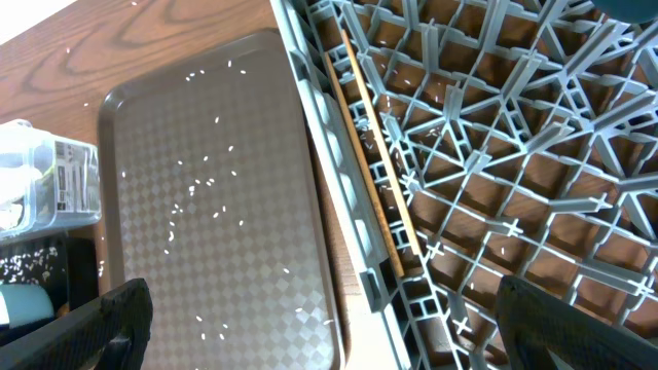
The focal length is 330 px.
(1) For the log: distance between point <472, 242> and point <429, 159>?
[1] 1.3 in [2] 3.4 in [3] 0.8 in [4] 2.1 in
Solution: 2
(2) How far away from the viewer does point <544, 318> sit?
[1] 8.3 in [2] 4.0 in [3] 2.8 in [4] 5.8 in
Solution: 3
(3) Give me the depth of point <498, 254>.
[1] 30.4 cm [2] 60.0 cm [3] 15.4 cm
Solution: 1
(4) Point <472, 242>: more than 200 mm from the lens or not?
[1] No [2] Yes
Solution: 2
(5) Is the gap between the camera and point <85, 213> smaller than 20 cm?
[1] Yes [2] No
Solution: 2
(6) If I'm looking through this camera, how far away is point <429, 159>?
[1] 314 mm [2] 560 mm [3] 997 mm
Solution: 1
